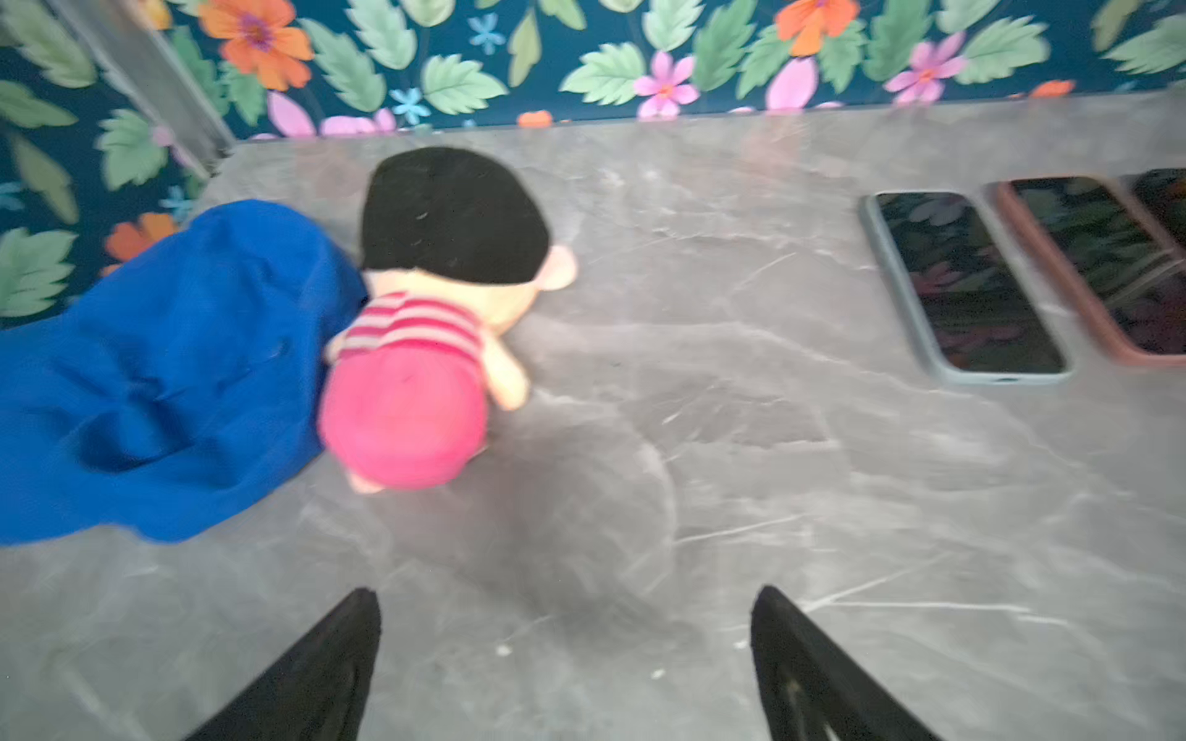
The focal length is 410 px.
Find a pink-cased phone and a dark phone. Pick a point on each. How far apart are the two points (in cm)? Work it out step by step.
Pink-cased phone: pixel (1031, 233), depth ~ 28.9 cm
Dark phone: pixel (990, 333), depth ~ 25.4 cm
Offset across the image ~ 9.5 cm
Depth offset = 28.9 - 25.4 = 3.5 cm
Distance = sqrt(offset across the image**2 + depth offset**2) = sqrt(9.5**2 + 3.5**2) = 10.1 cm
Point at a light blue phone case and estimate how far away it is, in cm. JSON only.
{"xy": [945, 372], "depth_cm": 24.8}
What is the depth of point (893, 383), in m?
0.25
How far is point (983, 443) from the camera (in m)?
0.23
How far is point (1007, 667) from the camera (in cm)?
17.9
